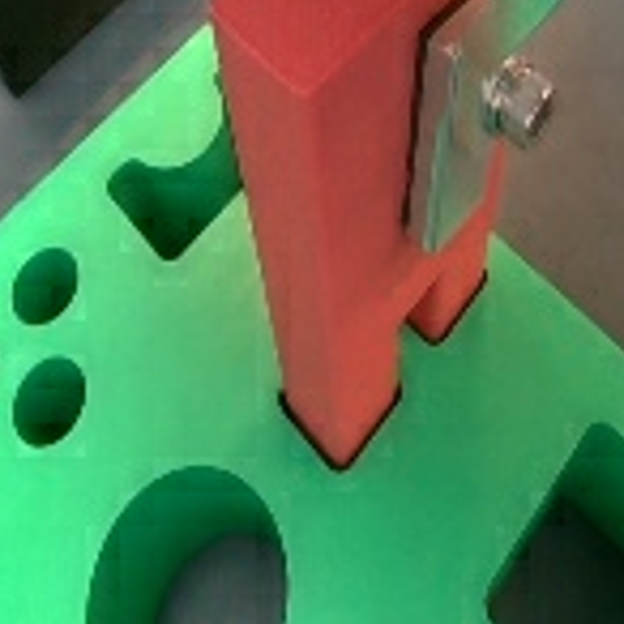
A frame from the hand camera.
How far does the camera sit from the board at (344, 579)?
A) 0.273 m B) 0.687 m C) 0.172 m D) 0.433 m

C) 0.172 m

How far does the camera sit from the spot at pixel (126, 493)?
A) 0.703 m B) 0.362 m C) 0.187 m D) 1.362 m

C) 0.187 m

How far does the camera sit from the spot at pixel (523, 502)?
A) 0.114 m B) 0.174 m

B) 0.174 m

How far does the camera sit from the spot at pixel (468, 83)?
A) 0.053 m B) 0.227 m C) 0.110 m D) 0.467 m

C) 0.110 m

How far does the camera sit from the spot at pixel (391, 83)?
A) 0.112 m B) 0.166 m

A) 0.112 m

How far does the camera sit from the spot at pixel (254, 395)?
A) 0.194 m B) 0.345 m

A) 0.194 m

